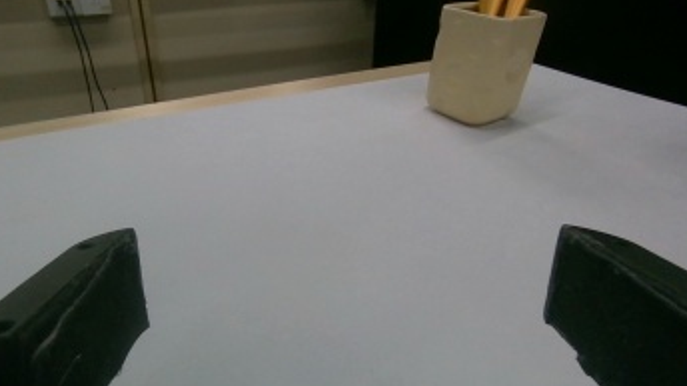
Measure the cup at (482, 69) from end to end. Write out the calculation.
Physical span ≈ 10.4 cm
Opposite edges: (471, 125), (493, 17)
Apparent span = √((493 - 471)² + (125 - 17)²) = 110 px
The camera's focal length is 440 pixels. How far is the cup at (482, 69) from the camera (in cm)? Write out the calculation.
Distance = focal length · physical span / apparent span = 440 · 10.4 / 110 = 41.6 cm
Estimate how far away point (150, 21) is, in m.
1.40
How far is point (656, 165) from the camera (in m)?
0.40
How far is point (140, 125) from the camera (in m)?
0.44
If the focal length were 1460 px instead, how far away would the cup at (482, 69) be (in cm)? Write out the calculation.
Distance = focal length · physical span / apparent span = 1460 · 10.4 / 110 = 138.0 cm
